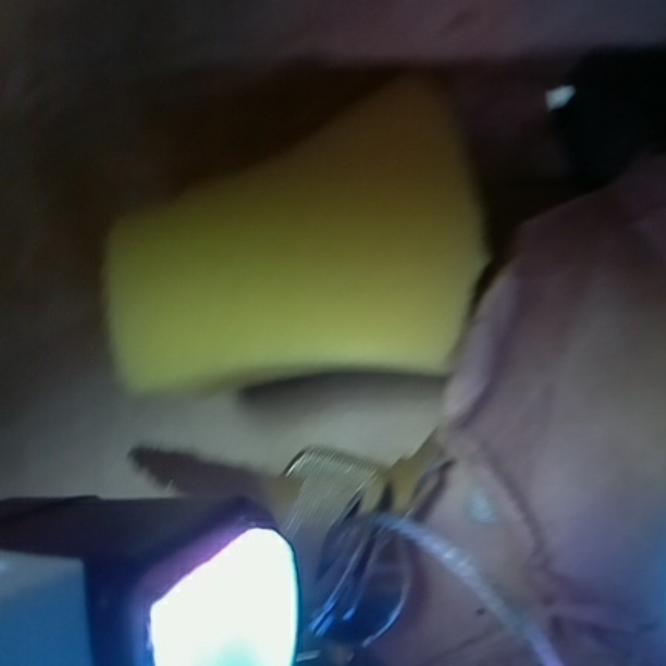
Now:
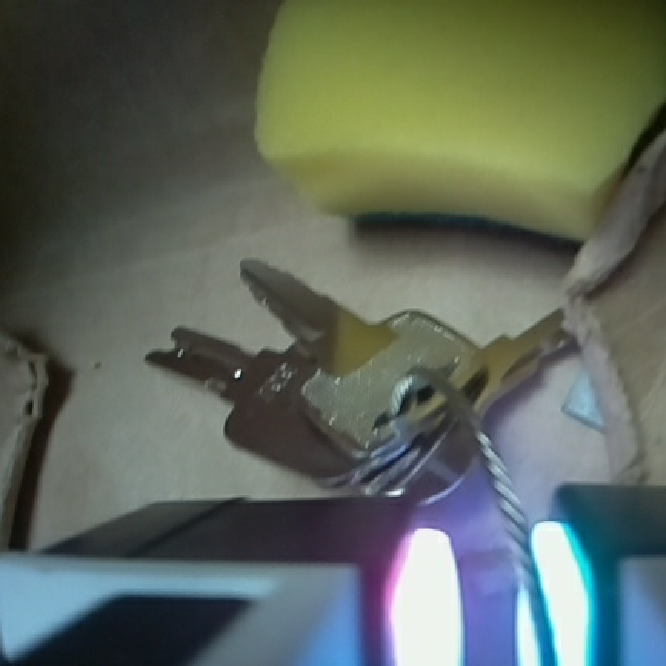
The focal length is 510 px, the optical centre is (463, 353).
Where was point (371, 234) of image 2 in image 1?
[253, 393]
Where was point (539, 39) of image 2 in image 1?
[363, 235]
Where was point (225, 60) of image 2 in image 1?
[63, 264]
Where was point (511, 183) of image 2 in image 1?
[371, 364]
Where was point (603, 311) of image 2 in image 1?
[478, 432]
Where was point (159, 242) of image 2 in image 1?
[43, 448]
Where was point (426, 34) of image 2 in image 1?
[261, 249]
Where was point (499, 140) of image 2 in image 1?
[351, 335]
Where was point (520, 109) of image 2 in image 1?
[363, 303]
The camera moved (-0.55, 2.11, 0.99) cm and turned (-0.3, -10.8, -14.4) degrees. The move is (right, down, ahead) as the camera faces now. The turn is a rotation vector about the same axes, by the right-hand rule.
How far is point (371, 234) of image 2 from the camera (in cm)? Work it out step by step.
Same point in image 1: (253, 393)
Lens distortion: small
With the camera's turn undone = (253, 393) rotated by (0.3, 10.8, 14.4) degrees = (355, 349)
Parallax in y = 349 - 234 = 115 px
Pixels from centre = 349 - 353 = -4 px
Depth = (focal length × move down - pixels from centre × move ahead) / parallax = (510 × 2.11 - (-4) × 0.99) / 115 = (1076.1 - (-3.96)) / 115 = 1080.06 / 115 = 9.4 cm
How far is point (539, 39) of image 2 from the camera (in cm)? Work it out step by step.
Same point in image 1: (363, 235)
Lens distortion: too large to triangulate
Estimated depth ≈ 6.2 cm
